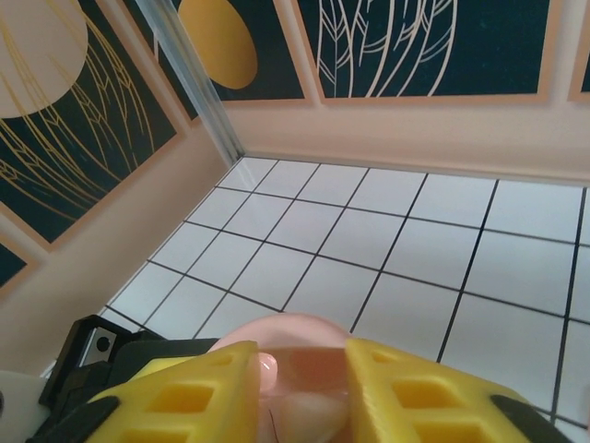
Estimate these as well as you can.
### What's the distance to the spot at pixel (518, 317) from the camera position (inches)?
14.9 in

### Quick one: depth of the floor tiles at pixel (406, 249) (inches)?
19.2 in

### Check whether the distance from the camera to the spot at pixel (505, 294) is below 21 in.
yes

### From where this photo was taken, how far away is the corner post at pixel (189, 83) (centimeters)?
72.5 cm

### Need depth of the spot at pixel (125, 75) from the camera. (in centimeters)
63.3 cm

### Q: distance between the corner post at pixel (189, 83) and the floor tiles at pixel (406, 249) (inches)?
21.1 in

